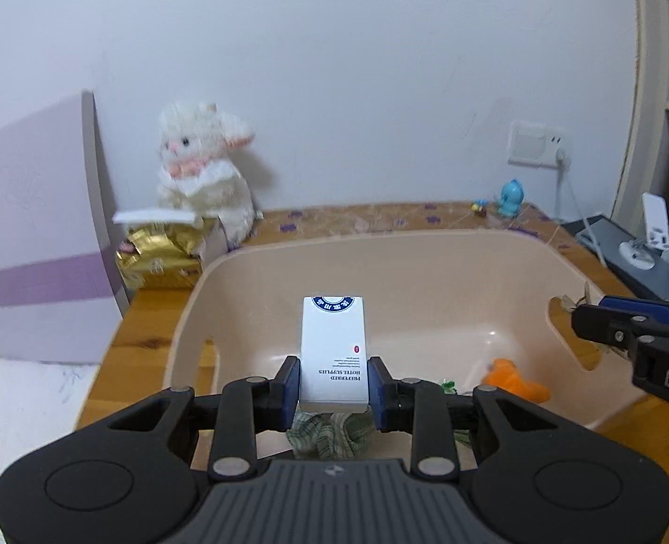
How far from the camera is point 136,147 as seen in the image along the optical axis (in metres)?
0.536

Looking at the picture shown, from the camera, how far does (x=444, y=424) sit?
7.6 cm

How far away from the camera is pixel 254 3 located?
43.3cm

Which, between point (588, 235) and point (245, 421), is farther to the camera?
point (588, 235)

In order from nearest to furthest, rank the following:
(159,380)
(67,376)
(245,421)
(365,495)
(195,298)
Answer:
(365,495) < (245,421) < (195,298) < (159,380) < (67,376)

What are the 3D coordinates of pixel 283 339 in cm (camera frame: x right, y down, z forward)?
(-4.9, 6.4, 32.6)

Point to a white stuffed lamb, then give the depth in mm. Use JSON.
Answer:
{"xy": [203, 172], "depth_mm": 464}

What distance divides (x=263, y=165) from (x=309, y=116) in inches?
4.72

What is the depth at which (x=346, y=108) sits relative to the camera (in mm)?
554

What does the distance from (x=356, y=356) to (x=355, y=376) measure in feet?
0.033

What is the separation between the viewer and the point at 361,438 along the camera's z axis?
227mm

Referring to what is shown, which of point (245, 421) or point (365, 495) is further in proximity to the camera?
point (245, 421)

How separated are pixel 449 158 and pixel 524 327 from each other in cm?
41.5

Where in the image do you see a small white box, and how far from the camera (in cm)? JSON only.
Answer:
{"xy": [334, 350], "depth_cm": 15.3}

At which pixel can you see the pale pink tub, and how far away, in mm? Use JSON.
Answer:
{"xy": [428, 251], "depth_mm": 302}

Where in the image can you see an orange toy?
(514, 383)

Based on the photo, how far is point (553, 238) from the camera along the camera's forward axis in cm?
54.3

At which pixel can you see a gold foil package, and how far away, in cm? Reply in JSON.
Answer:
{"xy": [161, 261], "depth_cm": 41.9}

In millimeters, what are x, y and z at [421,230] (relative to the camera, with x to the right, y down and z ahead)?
(143, -69, 563)

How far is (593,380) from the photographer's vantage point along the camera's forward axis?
209mm

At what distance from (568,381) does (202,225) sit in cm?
45.1

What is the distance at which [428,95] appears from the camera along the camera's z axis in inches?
21.66

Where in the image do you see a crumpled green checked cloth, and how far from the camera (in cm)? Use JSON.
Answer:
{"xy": [329, 437], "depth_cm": 22.6}
